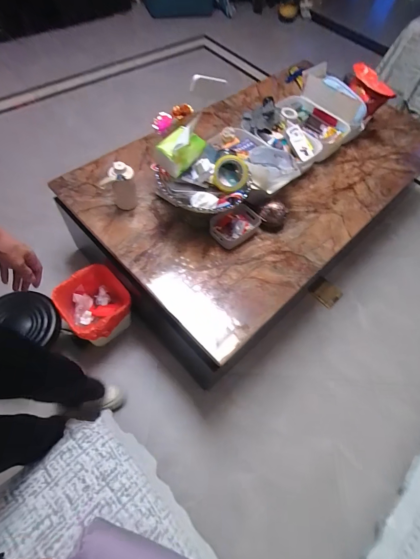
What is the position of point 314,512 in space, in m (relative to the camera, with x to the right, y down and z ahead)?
(0.361, 0.809, 1.064)

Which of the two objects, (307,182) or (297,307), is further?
(297,307)

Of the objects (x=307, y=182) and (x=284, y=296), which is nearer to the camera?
(x=284, y=296)

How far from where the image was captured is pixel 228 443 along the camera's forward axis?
1129 millimetres

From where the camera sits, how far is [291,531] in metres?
1.04

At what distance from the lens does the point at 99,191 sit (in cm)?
115.8

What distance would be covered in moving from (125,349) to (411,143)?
1.70 meters

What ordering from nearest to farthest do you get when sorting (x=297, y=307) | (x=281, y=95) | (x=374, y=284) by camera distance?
(x=297, y=307)
(x=374, y=284)
(x=281, y=95)

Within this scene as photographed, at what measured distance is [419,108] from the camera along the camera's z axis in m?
2.25

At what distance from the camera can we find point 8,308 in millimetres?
1123

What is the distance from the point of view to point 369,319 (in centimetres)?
146.6

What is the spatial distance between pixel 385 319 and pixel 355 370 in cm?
31.7

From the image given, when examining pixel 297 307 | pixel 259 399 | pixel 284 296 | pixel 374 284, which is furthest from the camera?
pixel 374 284

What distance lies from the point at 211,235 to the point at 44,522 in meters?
0.87

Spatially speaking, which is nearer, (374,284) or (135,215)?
(135,215)

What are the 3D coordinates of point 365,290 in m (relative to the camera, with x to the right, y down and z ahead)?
(0.781, 0.058, 1.543)

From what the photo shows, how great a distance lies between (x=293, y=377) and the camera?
1299mm

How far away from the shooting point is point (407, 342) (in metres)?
1.41

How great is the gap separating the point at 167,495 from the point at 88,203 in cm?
100.5

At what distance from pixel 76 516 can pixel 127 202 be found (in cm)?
93.5

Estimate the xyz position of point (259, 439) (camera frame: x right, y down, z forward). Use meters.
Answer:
(0.184, 0.602, 1.153)

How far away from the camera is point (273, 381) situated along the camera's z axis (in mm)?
1279

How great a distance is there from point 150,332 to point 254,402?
51.0 cm
